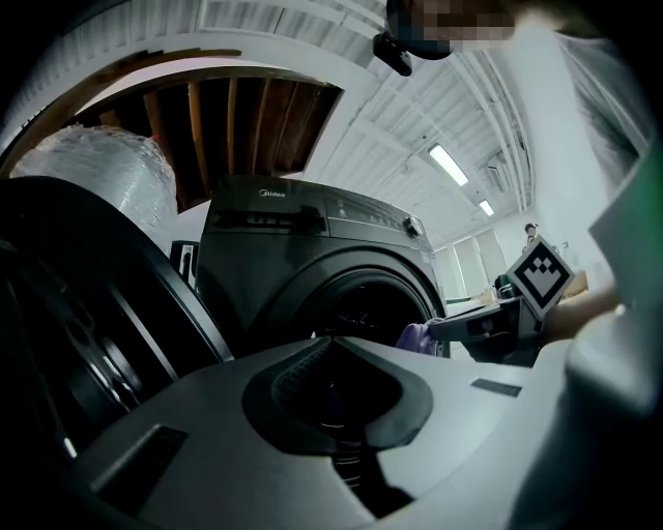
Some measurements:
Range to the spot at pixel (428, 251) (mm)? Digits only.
416
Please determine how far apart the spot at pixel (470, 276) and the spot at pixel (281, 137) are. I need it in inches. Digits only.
253.9
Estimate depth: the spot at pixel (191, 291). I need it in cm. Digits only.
12.1
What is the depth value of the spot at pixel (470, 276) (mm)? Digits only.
4330
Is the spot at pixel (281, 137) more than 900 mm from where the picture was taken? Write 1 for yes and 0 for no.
1
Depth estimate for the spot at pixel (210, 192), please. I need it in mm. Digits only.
1402
